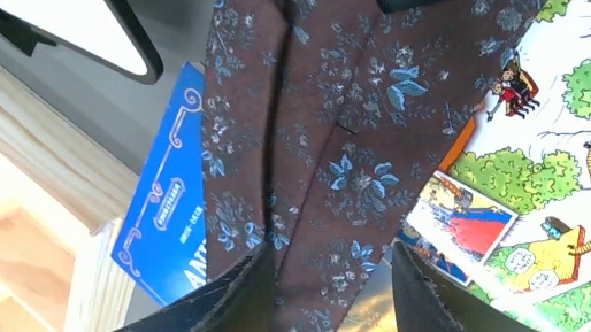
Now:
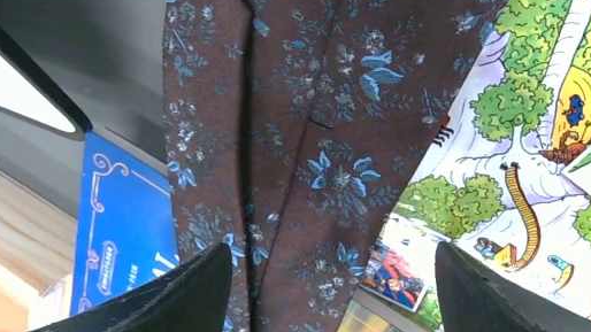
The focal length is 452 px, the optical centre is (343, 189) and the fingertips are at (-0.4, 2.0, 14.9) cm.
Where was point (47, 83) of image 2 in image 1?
[131, 19]
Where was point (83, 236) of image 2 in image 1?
[151, 168]
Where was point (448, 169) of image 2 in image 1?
[528, 143]
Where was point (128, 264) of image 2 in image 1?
[192, 205]
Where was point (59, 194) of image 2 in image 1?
[114, 141]
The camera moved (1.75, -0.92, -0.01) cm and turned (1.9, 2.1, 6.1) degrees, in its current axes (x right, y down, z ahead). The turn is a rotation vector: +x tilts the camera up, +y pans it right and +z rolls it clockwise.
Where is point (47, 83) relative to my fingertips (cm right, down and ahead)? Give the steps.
In image 1: (131, 19)
Lens distortion: small
With the camera's turn undone = (131, 19) rotated by (-1.9, -2.1, -6.1) degrees = (97, 57)
Shift in x = 97 - 47 = 50 px
Pixels from centre = 97 - 343 = -246 px
Depth = (focal length × move right - pixels from centre × move ahead) / shift = (452 × 1.75 - (-246) × (-0.01)) / 50 = (791 - 2.46) / 50 = 788.54 / 50 = 15.8 cm
Right of the camera ≈ -10.5 cm
Down from the camera ≈ -3.8 cm
Offset = (right, down, depth) - fingertips = (-10.5, -3.8, 15.8) - (-0.4, 2.0, 14.9) = (-10.1, -5.8, 0.9) cm
Would closing now pinch that exact spot? no
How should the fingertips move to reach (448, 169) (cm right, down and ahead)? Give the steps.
In image 1: (528, 143)
Lens distortion: small
With the camera's turn undone = (528, 143) rotated by (-1.9, -2.1, -6.1) degrees = (503, 140)
Shift in x = 503 - 448 = 55 px
Pixels from centre = 503 - 343 = 160 px
Depth = (focal length × move right - pixels from centre × move ahead) / shift = (452 × 1.75 - 160 × (-0.01)) / 55 = (791 - (-1.6)) / 55 = 792.6 / 55 = 14.4 cm
Right of the camera = (x - centre x) × depth / focal length = (448 - 343) × 14.4 / 452 = 3.3 cm
Down from the camera = (y - centre y) × depth / focal length = (169 - 189) × 14.4 / 452 = -0.6 cm
Offset = (right, down, depth) - fingertips = (3.3, -0.6, 14.4) - (-0.4, 2.0, 14.9) = (3.7, -2.6, -0.5) cm
Would closing now pinch that exact spot? no
